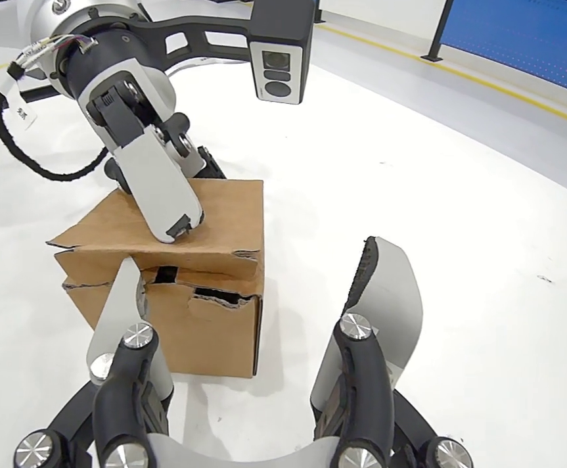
Operator: Can you tell how far the spot at (175, 435) is from the camera? Don't use digits.
Robot: Fifteen centimetres
Operator: Can you tell how far the spot at (296, 148) is from the camera? Don't use digits.
Robot: Thirty-six centimetres
Operator: Can you tell how far the spot at (418, 350) is from the camera? Don't use digits.
Robot: Twenty centimetres
Operator: Can you tell how far the spot at (359, 31) is from the camera? Don't use digits.
Robot: Two hundred eighty centimetres
Operator: Can you tell how far the spot at (121, 391) is from the camera? Don't use digits.
Robot: Seven centimetres
